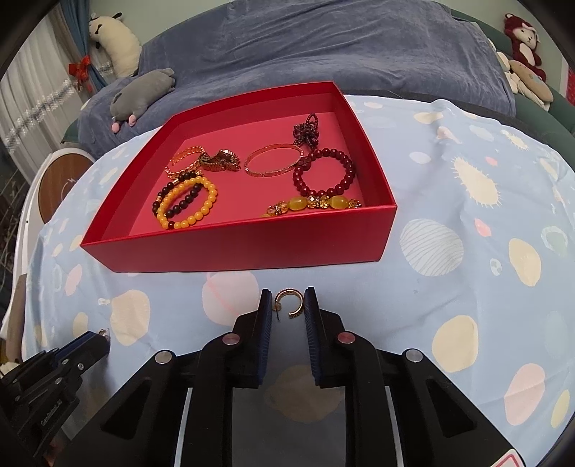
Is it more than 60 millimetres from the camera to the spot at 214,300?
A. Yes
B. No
A.
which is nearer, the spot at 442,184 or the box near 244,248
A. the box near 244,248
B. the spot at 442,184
A.
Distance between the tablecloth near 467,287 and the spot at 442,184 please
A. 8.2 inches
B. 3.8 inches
B.
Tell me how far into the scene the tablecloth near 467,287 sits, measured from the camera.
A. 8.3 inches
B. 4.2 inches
B.
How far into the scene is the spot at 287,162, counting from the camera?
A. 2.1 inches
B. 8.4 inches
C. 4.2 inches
B.
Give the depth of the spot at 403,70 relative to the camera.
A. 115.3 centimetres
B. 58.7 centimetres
B.
